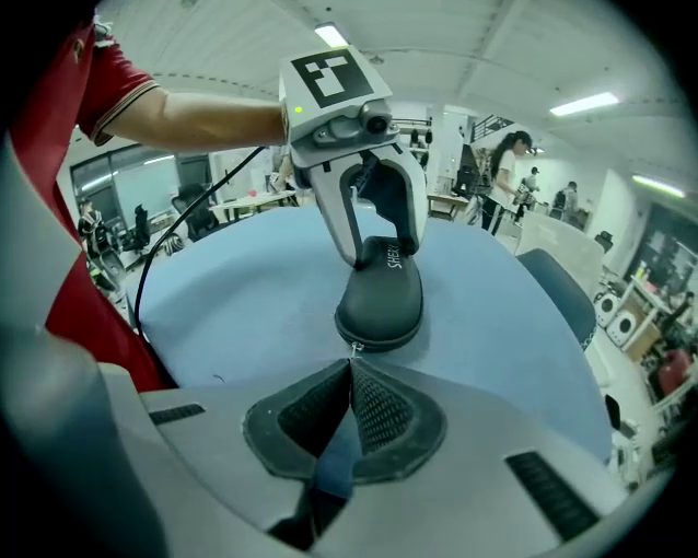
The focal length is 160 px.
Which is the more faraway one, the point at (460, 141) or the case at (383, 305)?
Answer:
The point at (460, 141) is more distant.
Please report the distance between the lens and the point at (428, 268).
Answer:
Roughly 10.0 inches from the viewpoint.
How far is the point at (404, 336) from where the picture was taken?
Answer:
Roughly 4.0 inches.
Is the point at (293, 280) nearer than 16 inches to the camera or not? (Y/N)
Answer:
Y.
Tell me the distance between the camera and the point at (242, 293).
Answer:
Its depth is about 8.1 inches.
